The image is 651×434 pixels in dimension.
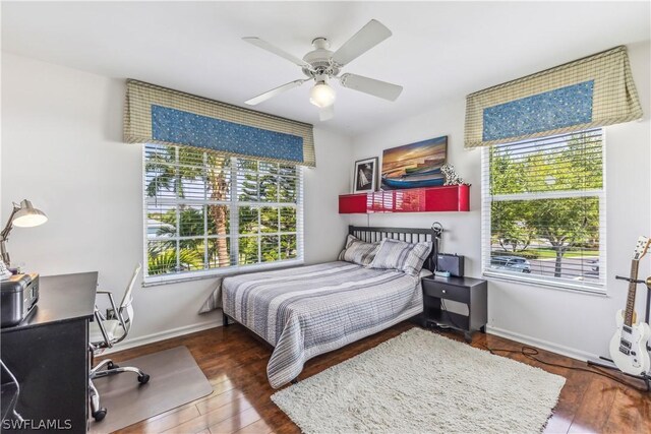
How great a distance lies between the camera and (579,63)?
7.89 ft

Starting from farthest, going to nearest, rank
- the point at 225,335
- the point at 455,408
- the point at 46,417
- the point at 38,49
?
the point at 225,335
the point at 38,49
the point at 455,408
the point at 46,417

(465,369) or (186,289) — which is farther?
(186,289)

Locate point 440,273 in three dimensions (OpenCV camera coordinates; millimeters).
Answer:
(1282, 633, 3230)

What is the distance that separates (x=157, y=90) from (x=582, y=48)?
368 cm

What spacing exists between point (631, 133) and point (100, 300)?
4682 millimetres

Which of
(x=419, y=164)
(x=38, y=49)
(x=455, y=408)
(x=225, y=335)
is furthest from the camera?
(x=419, y=164)

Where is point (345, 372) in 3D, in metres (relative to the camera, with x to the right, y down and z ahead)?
(0.16, 1.22, 2.29)

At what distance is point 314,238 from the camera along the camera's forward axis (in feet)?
13.7

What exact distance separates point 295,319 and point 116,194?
2090 mm

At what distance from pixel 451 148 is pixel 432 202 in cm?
67

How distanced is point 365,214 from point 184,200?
2.49 metres

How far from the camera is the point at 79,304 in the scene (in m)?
1.56

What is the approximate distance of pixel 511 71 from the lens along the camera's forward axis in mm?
2604

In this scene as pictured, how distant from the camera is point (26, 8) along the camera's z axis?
1.78 m

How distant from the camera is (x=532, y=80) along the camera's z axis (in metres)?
2.65

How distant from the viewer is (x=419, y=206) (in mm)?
3449

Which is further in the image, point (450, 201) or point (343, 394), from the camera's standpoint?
point (450, 201)

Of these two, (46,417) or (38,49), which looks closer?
(46,417)

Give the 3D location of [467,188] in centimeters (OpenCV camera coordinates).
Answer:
(153, -31, 315)

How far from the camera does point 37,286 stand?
5.27 feet

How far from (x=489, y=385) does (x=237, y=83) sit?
10.8ft

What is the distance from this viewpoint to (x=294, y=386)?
210cm
